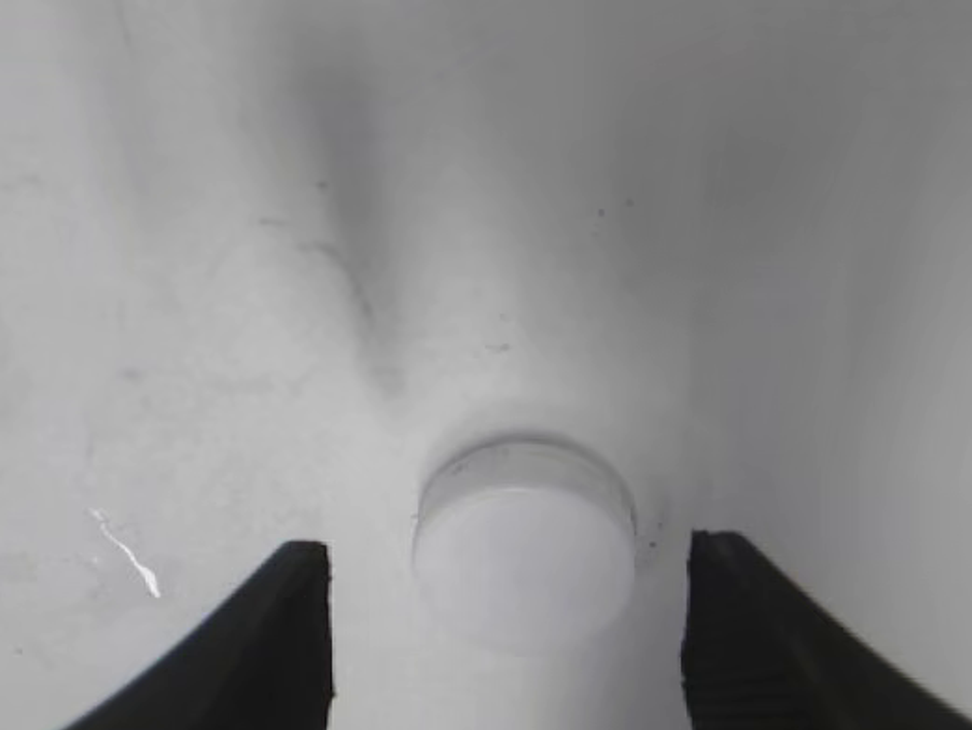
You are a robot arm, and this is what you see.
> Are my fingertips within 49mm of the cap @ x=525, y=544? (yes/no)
yes
